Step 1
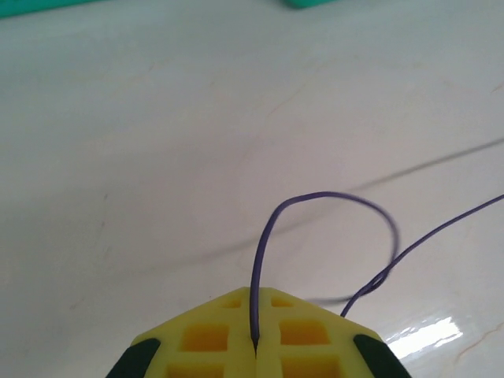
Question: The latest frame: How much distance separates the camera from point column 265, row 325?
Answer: 6.8 cm

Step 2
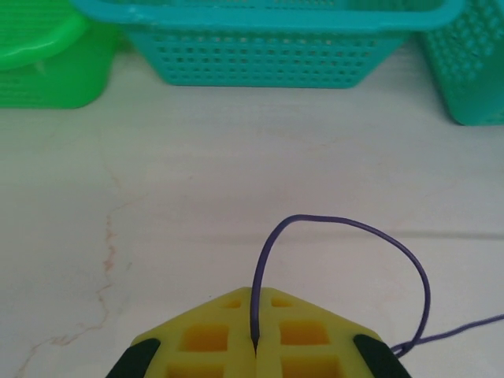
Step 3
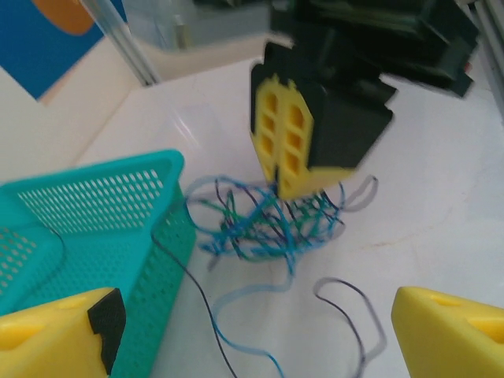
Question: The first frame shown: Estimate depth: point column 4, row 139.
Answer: 18.8 cm

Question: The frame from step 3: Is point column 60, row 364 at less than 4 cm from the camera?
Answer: No

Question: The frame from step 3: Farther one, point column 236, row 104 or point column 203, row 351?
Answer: Point column 236, row 104

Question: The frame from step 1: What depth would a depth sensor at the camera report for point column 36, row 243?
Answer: 17.7 cm

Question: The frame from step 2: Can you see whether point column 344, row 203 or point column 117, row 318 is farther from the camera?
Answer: Point column 344, row 203

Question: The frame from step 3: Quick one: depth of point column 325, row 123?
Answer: 12.7 cm

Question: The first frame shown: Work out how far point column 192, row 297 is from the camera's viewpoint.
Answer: 17.8 cm

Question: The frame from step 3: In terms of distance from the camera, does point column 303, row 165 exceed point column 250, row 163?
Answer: No

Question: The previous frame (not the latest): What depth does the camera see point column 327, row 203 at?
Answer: 25.4 cm

